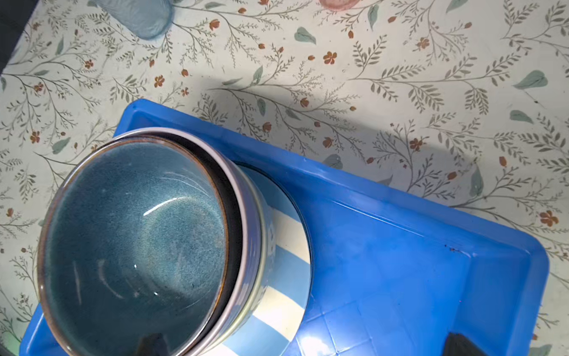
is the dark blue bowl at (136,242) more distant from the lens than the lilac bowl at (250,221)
yes

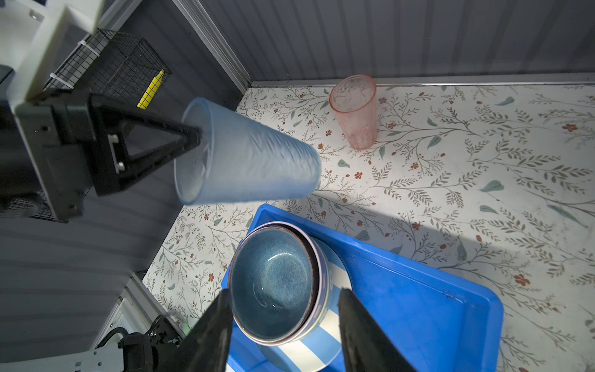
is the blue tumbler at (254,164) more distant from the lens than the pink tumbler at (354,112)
no

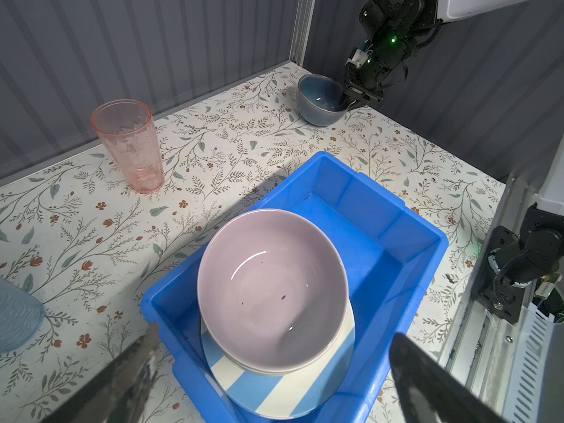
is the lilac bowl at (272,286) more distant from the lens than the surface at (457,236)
no

